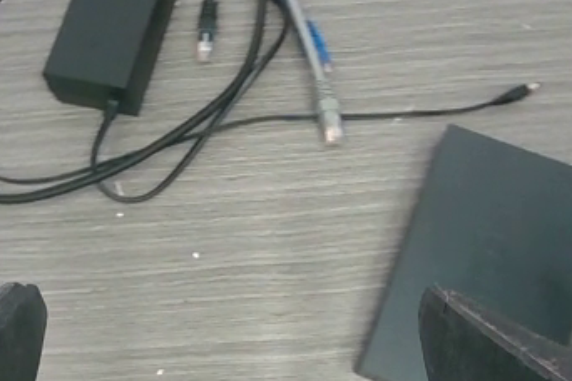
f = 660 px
Query: The small dark power brick is on the left or the right of the end effector?
Result: Left.
Query: remaining TCP advance to the small dark power brick?
Result: Roughly 26.3 cm.
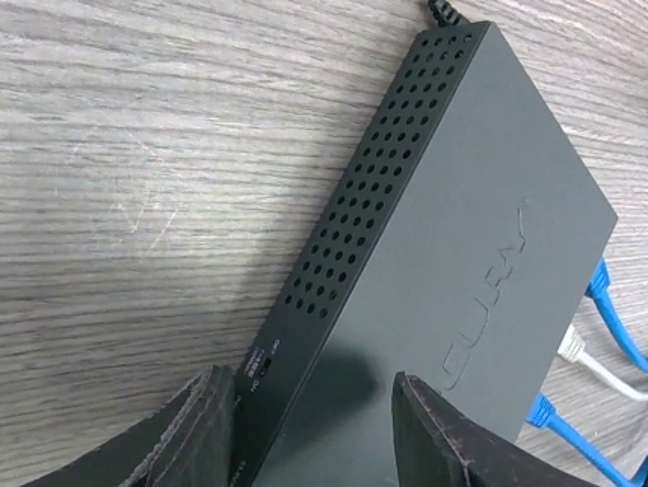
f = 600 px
Query: The dark grey switch box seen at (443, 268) is on the left or the right of the end effector?
Result: Right.
Query: remaining TCP advance to the dark grey switch box?
Result: Roughly 2.7 cm.
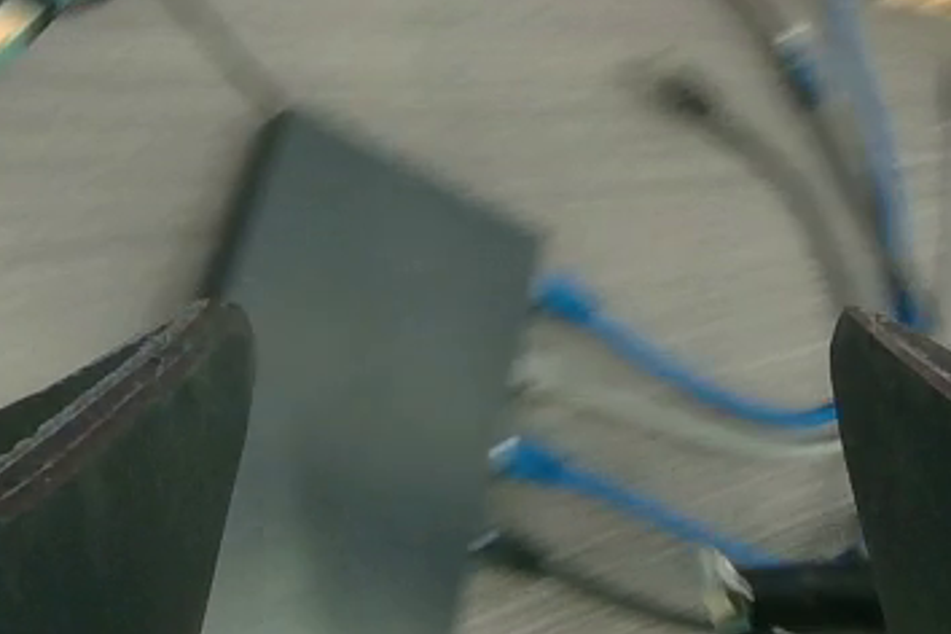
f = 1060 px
Query: The small teal-banded plug seen at (1, 30) is on the left or the right of the end effector?
Result: Left.
Query: remaining TCP advance to the small teal-banded plug seen at (1, 30)?
Result: Roughly 14.0 cm.
